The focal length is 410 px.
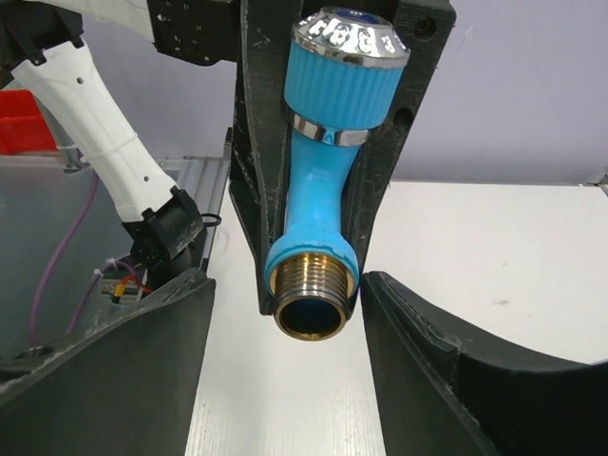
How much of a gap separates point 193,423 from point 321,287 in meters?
0.420

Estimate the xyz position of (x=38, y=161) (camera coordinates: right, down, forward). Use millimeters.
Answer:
(-519, -131, 780)

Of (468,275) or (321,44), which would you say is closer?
(321,44)

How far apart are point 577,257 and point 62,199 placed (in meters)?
0.859

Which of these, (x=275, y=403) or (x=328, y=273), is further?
(x=275, y=403)

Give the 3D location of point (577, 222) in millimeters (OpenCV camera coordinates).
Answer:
(462, -9, 699)

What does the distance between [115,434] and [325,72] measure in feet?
0.342

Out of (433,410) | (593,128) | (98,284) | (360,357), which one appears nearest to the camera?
(433,410)

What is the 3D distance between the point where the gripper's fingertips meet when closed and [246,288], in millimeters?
453

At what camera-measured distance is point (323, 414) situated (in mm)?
468

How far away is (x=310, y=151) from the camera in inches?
5.60

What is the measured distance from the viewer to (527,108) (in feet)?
2.338

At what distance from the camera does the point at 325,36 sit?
119 millimetres

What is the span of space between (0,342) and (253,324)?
327 millimetres

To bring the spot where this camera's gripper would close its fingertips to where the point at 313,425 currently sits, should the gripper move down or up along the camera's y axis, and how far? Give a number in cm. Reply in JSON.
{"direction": "down", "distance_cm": 20.4}

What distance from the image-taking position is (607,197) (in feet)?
2.470

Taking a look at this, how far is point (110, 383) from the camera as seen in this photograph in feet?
0.229

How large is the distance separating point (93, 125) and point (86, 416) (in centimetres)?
43.1

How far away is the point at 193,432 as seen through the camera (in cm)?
45.1

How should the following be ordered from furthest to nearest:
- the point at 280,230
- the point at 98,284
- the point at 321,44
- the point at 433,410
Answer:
1. the point at 98,284
2. the point at 280,230
3. the point at 321,44
4. the point at 433,410

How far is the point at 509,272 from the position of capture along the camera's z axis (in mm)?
621

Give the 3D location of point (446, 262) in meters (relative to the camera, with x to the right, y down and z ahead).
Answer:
(0.217, 0.053, 0.631)

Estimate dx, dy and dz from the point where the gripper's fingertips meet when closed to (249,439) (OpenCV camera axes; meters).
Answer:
(-0.054, 0.215, 0.299)

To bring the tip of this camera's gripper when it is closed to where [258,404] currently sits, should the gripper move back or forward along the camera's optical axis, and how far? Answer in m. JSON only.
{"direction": "forward", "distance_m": 0.325}

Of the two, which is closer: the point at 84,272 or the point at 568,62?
the point at 84,272

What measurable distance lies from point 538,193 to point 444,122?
0.218 m

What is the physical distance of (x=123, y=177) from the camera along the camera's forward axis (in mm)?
452
